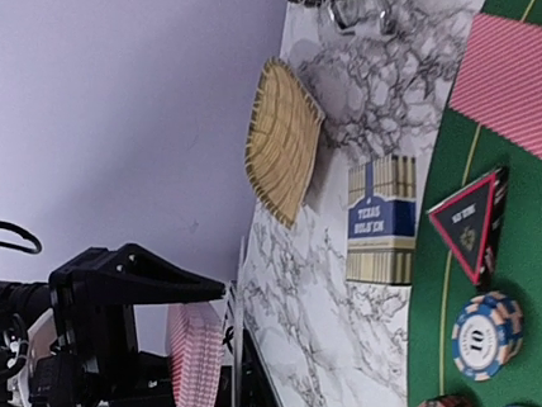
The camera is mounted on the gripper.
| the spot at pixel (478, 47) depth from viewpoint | 23.5 centimeters |
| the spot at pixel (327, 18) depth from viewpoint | 45.1 centimeters |
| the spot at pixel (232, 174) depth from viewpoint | 69.8 centimeters |
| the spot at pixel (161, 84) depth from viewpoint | 61.4 centimeters |
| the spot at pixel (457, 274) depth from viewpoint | 24.5 centimeters |
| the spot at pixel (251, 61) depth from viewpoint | 63.9 centimeters |
